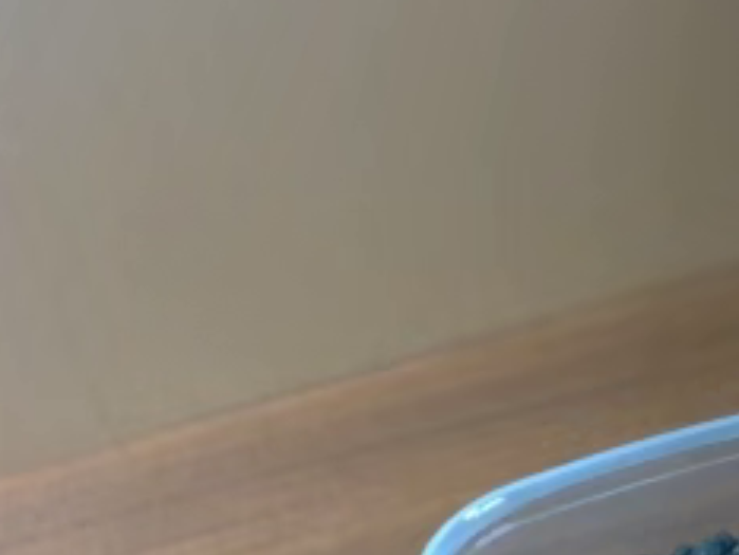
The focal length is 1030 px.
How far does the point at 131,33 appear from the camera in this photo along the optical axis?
1.910ft

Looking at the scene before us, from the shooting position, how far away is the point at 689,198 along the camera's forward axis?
1.979 feet

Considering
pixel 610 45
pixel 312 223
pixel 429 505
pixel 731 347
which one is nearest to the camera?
pixel 429 505

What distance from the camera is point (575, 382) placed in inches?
21.51

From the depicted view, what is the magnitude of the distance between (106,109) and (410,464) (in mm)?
259

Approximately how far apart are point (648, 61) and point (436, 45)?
12.1 centimetres

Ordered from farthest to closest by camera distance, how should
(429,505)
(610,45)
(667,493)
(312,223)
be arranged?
1. (312,223)
2. (610,45)
3. (429,505)
4. (667,493)

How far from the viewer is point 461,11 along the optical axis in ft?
1.874

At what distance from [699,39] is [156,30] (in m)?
0.298

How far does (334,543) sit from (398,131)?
23.8 centimetres

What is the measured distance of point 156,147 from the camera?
0.605 m

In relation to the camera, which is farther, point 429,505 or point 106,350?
point 106,350

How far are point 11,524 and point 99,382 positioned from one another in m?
0.097

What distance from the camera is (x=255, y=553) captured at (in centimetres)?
49.6

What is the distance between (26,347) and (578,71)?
0.365 metres

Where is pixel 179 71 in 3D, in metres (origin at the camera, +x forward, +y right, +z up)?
(0.589, -0.100, 0.112)

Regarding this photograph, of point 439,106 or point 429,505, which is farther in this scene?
point 439,106

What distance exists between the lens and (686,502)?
328 mm

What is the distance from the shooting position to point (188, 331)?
64.4 cm

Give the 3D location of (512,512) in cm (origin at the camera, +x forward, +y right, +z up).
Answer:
(33.1, 4.7, -7.7)

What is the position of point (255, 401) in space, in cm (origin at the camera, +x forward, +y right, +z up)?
(65.8, -6.8, -7.8)

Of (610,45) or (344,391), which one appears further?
(344,391)

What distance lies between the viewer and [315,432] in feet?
1.945
